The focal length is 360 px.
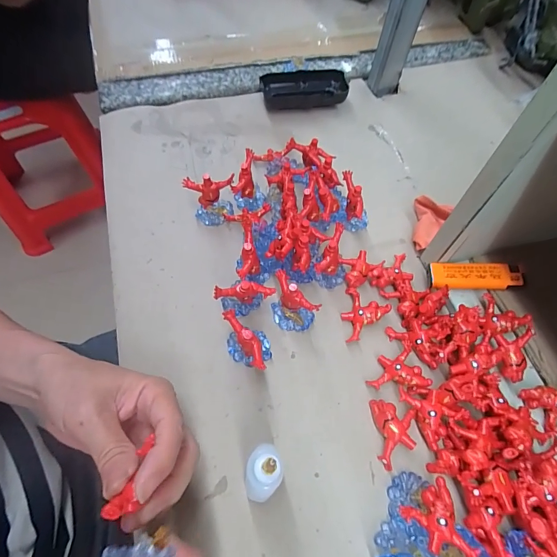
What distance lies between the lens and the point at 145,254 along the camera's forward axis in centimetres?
34.9

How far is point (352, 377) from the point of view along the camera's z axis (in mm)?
299

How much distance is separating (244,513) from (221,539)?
21 mm

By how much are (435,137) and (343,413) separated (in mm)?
408

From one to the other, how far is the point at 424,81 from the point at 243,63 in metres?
0.257

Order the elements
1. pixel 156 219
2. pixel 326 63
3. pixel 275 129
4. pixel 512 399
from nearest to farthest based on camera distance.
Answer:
pixel 512 399
pixel 156 219
pixel 275 129
pixel 326 63

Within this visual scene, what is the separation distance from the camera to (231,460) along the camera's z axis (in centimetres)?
26.6

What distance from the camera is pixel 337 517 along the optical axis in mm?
252

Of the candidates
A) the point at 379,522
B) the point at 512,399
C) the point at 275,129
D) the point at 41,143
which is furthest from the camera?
the point at 41,143

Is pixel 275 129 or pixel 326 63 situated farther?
pixel 326 63

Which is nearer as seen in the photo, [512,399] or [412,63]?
[512,399]

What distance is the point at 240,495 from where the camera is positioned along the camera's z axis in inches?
10.02

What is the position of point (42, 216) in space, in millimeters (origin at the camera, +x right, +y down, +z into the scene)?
(-696, -184, 1055)

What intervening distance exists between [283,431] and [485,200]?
0.757 ft

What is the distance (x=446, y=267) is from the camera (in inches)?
12.90

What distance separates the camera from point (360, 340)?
0.313 m

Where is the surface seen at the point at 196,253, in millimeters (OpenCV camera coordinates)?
(-81, -25, 354)

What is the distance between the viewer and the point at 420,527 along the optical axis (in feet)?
0.787

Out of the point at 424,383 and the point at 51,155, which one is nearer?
the point at 424,383

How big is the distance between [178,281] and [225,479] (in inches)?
6.77

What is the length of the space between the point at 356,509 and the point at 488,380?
140 millimetres

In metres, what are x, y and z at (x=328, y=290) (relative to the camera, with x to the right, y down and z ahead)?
(0.048, 0.012, 0.339)

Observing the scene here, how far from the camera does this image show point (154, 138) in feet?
1.390
